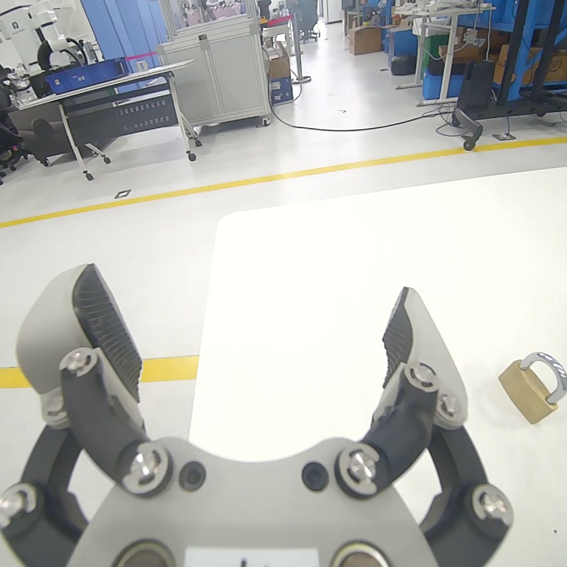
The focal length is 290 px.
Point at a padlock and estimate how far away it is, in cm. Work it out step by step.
Position in the image: (534, 388)
Edge pixels: (520, 360), (556, 408)
Span in the image = √((556 − 520)² + (408 − 360)²) = 60 px
Real span ≈ 4.3 cm
Depth = focal length × real span / span in the image = 290 × 4.3 / 60 = 20.8 cm
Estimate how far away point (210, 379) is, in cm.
31.2
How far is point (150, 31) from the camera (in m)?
6.072
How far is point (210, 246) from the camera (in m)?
1.705
